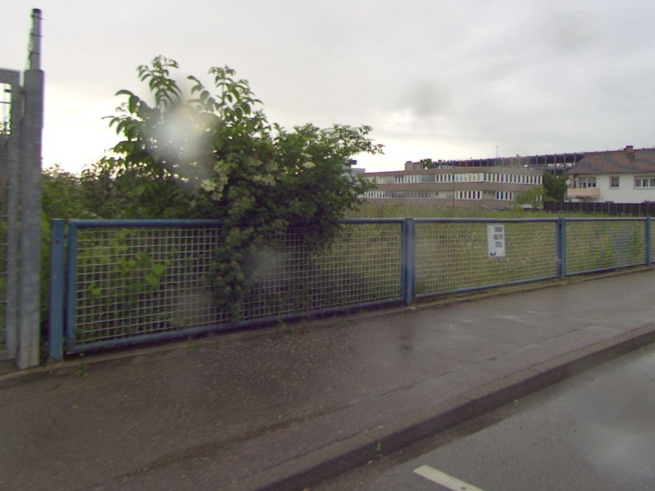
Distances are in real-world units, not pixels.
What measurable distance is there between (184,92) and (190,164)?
0.76m

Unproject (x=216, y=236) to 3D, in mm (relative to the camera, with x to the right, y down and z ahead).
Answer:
(-1051, -84, 5568)

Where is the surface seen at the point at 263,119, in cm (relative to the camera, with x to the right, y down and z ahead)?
(-69, -129, 614)

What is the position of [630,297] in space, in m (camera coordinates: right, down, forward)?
(4.42, 0.71, 8.70)

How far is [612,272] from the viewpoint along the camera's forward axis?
11.4 m

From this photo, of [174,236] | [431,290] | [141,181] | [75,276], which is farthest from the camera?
[431,290]

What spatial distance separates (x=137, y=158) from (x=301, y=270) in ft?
6.61

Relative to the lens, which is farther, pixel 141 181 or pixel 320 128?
pixel 320 128

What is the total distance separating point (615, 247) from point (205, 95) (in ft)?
31.4

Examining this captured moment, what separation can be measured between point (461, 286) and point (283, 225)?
332 centimetres

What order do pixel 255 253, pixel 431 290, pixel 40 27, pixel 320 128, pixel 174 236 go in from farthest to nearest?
1. pixel 431 290
2. pixel 320 128
3. pixel 255 253
4. pixel 174 236
5. pixel 40 27

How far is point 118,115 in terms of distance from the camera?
18.3 ft

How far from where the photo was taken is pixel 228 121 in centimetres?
659

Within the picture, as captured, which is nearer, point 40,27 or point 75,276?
point 40,27

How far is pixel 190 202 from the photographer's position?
18.3ft

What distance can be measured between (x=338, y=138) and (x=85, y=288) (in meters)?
2.85

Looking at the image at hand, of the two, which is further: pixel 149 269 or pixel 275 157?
pixel 275 157

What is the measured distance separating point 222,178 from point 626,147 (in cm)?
7594

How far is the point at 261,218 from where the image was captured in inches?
222

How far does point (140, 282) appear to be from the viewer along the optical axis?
4951 millimetres

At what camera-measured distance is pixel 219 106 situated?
19.7ft

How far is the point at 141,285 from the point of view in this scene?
5.19 meters

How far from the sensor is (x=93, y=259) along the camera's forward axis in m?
4.89
